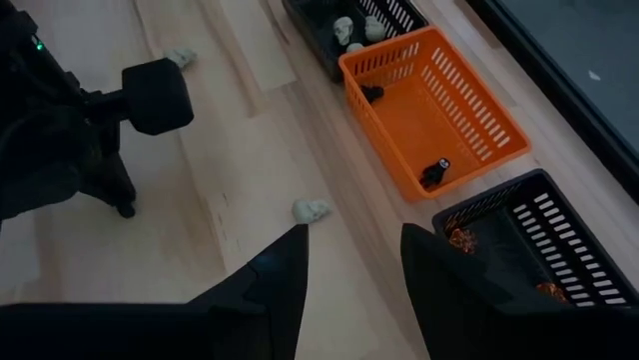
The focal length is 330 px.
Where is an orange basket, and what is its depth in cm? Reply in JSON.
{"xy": [437, 118], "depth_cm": 34.6}
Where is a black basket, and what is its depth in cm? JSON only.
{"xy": [402, 16], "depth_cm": 34.8}
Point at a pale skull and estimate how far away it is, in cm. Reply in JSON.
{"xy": [342, 26], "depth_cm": 36.5}
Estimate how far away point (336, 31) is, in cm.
36.8
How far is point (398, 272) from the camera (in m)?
0.283
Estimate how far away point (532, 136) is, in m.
0.347
